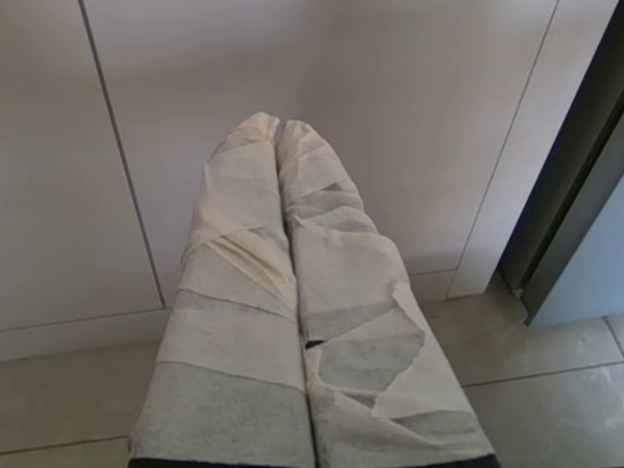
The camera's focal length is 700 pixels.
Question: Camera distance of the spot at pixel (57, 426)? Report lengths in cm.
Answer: It's roughly 104.4 centimetres from the lens.

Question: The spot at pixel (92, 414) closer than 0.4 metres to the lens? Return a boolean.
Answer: false

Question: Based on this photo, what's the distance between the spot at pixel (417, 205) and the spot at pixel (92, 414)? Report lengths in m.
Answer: About 0.569 metres apart.

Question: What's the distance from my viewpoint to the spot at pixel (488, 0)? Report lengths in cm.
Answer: I'd estimate 70.1 centimetres.

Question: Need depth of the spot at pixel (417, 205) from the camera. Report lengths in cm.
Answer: About 97.9 centimetres.

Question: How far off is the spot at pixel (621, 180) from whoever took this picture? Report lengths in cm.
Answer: Depth: 87.2 centimetres.

